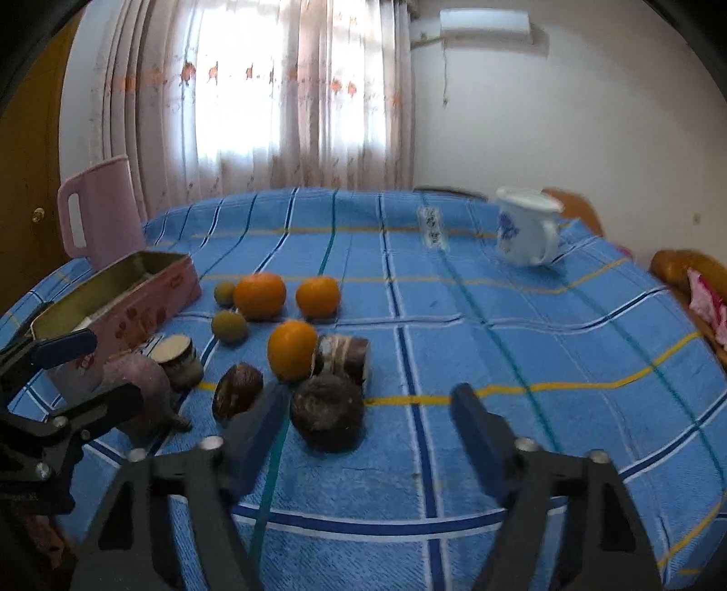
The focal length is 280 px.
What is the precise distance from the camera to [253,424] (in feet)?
0.262

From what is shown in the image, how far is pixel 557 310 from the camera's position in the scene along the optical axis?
24.6 centimetres

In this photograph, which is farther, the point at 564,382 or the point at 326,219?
the point at 326,219

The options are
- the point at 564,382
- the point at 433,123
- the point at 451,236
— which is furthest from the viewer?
the point at 433,123

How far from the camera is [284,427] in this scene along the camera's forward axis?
142 millimetres

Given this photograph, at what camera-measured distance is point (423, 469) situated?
0.396 feet

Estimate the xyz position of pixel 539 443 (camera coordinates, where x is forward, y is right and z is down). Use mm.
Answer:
(122, 96, 73)

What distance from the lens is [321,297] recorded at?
22.5 centimetres

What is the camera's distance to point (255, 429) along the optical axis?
7.8 cm

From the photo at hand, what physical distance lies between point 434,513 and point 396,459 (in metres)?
0.035

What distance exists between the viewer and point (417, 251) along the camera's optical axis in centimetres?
36.7

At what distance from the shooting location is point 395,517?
10.0 centimetres

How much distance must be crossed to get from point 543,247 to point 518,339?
0.193 m

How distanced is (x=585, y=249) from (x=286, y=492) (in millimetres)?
449

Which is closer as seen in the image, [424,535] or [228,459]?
[228,459]

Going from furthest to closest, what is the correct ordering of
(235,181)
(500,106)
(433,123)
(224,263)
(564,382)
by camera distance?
(433,123) → (500,106) → (235,181) → (224,263) → (564,382)

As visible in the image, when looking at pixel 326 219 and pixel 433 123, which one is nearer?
pixel 326 219

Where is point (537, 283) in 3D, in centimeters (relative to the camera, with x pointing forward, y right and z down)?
(29.9, 21.3, -3.6)

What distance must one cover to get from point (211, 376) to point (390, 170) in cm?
226.4

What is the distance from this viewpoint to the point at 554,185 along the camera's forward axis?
1.741 m

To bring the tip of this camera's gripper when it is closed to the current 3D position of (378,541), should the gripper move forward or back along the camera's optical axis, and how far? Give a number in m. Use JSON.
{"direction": "back", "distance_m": 0.039}

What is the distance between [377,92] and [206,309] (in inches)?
86.19

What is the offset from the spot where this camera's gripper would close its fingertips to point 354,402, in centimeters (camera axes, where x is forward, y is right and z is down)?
(0.6, -0.7, 0.8)

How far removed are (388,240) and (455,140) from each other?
2.291 m

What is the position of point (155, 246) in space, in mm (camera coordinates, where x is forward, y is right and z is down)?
(431, -423, -133)

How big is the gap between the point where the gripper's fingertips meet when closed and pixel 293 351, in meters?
0.060

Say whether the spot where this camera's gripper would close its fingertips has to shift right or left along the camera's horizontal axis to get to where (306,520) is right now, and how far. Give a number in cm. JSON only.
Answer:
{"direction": "left", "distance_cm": 2.8}
